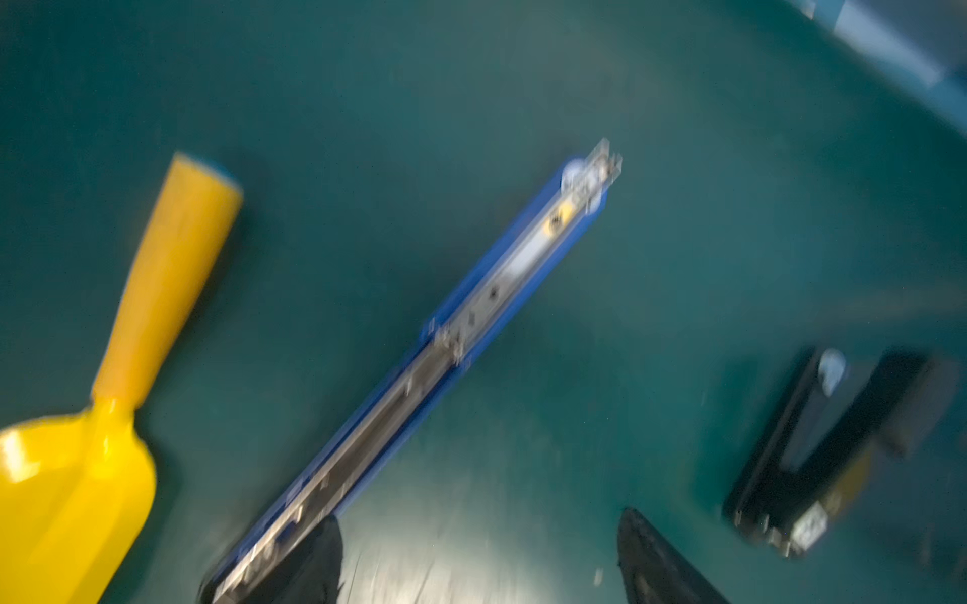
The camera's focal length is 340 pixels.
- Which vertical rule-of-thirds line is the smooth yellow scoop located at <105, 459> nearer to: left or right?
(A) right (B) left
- B
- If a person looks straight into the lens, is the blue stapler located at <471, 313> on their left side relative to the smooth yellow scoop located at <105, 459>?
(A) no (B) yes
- B
